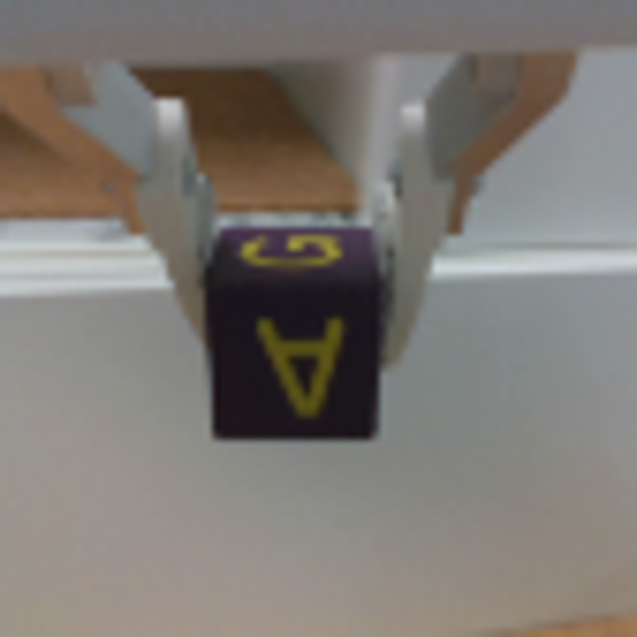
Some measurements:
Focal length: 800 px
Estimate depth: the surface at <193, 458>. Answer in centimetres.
That's 38.1 centimetres.
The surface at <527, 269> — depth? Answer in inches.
Approximately 14.2 inches.
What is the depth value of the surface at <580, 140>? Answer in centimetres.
Its depth is about 34.7 centimetres.
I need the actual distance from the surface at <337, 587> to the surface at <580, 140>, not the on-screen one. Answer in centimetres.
About 26.4 centimetres, straight-line.
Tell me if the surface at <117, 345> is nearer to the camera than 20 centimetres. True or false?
False
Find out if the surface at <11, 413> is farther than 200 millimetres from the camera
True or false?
True
